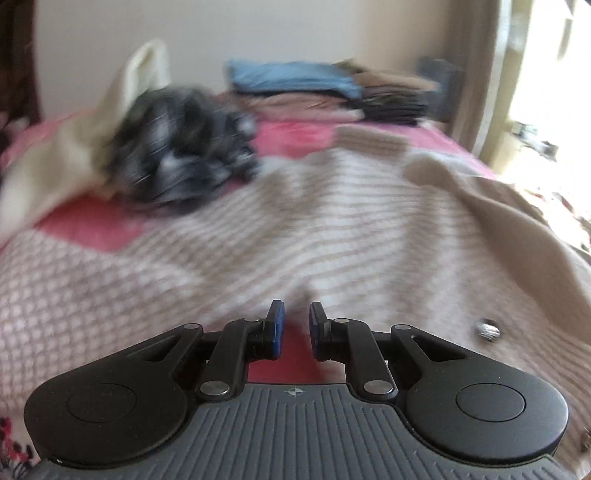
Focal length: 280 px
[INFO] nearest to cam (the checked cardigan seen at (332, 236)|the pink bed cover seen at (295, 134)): the checked cardigan
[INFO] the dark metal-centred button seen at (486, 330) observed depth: 19 centimeters
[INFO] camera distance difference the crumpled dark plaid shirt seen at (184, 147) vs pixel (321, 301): 8 centimeters
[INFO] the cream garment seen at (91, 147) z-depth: 23 centimeters
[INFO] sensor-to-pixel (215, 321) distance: 16 centimeters
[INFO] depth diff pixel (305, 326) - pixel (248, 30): -91 centimeters
